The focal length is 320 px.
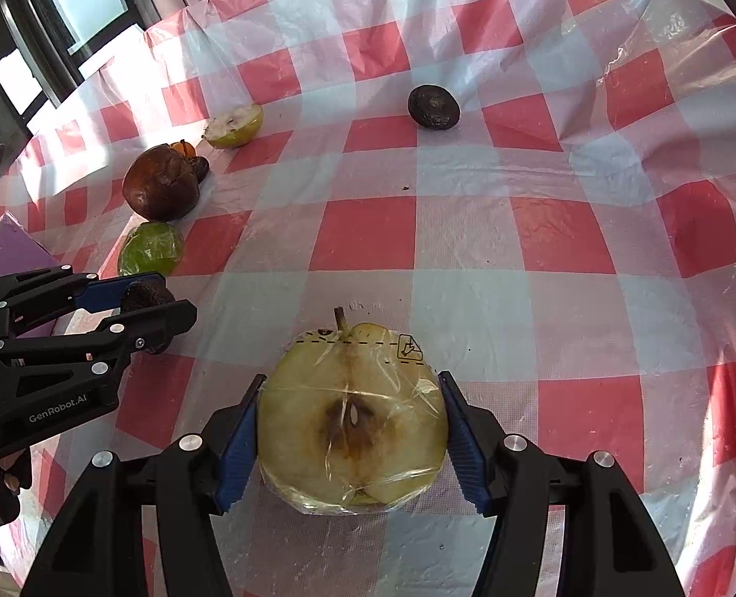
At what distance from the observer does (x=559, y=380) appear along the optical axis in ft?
0.382

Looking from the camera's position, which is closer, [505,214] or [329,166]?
[505,214]

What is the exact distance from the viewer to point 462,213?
6.81 inches

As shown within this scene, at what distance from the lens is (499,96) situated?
0.210 meters

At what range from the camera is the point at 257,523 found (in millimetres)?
107

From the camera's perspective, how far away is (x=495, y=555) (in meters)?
0.042

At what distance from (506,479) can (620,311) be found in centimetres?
11.7

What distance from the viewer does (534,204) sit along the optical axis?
6.61 inches

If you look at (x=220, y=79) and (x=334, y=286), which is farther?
(x=220, y=79)

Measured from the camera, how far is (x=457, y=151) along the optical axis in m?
0.204

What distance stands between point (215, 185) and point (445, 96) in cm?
20.5

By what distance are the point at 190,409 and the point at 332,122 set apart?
0.837ft

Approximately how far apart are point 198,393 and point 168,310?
0.153ft

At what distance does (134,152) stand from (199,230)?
9.65 inches

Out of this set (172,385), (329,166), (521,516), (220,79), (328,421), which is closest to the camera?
(521,516)

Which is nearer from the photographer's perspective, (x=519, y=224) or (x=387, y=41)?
(x=519, y=224)

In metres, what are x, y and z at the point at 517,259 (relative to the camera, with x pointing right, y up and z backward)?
(0.077, 0.020, -0.151)

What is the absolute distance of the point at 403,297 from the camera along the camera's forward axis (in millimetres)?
152

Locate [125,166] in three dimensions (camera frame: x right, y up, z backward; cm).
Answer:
(-32.3, 18.1, -31.0)

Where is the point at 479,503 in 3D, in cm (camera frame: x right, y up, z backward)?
(2.9, -5.2, -6.5)

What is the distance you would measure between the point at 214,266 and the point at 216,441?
5.62 inches

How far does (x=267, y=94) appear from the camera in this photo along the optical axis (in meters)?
0.275

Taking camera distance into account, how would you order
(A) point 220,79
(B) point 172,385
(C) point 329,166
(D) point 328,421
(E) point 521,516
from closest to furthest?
(E) point 521,516
(D) point 328,421
(B) point 172,385
(C) point 329,166
(A) point 220,79
